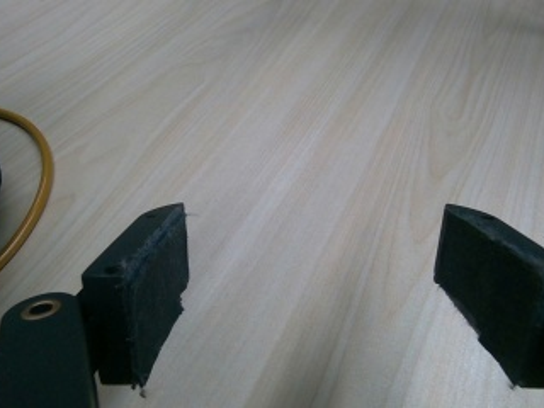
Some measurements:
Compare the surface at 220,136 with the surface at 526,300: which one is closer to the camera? Going with the surface at 526,300.
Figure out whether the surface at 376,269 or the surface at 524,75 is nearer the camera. The surface at 376,269 is closer.
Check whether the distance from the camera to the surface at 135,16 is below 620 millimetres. Yes.
